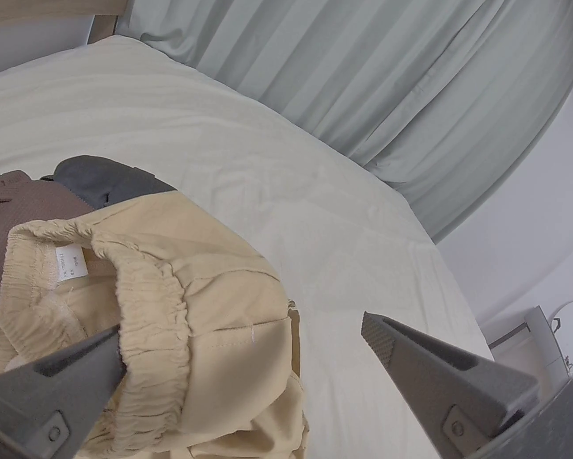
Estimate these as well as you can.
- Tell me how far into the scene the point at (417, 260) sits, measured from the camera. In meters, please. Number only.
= 0.850
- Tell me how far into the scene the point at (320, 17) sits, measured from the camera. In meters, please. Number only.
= 0.760
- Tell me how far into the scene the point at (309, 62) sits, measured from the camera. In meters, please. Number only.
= 0.899
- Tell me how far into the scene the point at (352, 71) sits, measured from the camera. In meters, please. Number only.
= 0.948
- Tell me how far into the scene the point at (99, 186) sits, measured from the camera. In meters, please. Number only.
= 0.190
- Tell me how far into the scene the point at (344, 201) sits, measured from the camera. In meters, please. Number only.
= 0.747
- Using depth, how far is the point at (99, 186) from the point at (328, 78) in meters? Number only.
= 1.121
